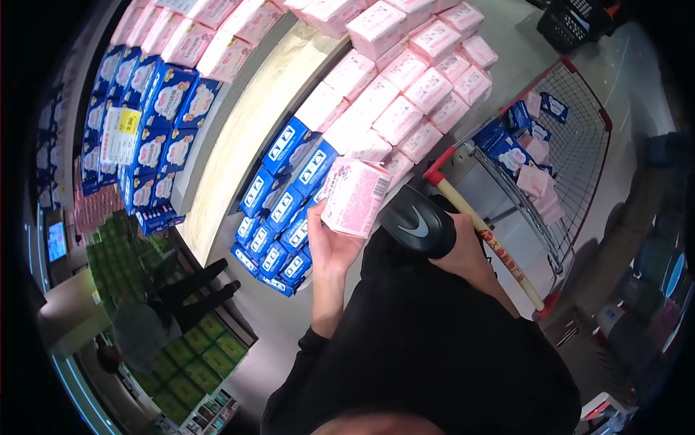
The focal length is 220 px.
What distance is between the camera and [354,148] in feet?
1.540

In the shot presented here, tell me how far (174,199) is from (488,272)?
0.820 m

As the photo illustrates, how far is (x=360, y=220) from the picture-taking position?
12.48 inches

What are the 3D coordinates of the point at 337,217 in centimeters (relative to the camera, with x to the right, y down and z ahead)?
(-3.8, -1.0, 30.5)

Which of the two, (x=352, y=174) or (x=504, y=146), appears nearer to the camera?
(x=352, y=174)

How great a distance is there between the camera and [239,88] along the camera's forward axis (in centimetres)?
38.9

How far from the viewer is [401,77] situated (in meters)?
0.407

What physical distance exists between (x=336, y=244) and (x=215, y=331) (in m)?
2.562

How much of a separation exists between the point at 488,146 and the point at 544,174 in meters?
0.176

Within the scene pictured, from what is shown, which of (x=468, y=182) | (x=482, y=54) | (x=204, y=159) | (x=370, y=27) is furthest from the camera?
(x=468, y=182)

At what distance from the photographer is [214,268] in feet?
6.692

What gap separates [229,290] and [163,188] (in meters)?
2.026

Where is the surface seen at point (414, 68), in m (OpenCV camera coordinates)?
(0.111, -0.347, 0.393)

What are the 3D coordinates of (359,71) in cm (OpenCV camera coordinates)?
(-1.1, -32.0, 38.2)

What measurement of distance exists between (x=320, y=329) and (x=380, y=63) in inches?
21.67

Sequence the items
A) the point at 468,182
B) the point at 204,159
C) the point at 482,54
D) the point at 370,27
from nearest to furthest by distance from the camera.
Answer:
1. the point at 370,27
2. the point at 482,54
3. the point at 204,159
4. the point at 468,182

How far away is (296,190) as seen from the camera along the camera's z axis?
53.8 cm

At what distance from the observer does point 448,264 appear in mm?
291

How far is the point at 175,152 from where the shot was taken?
38.4 centimetres

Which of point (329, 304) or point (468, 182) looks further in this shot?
point (468, 182)

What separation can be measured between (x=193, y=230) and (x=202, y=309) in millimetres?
2082

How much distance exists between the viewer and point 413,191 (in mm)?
278

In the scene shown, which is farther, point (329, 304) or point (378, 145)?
point (378, 145)
